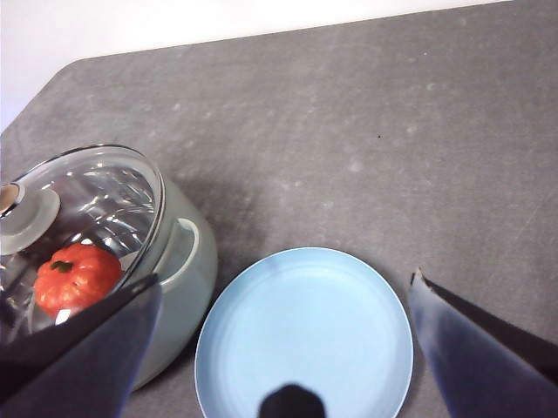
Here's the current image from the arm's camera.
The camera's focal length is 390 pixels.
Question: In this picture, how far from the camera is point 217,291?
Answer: 0.436 m, roughly.

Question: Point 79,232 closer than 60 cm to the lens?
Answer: Yep

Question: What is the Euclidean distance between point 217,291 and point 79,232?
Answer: Around 0.176 m.

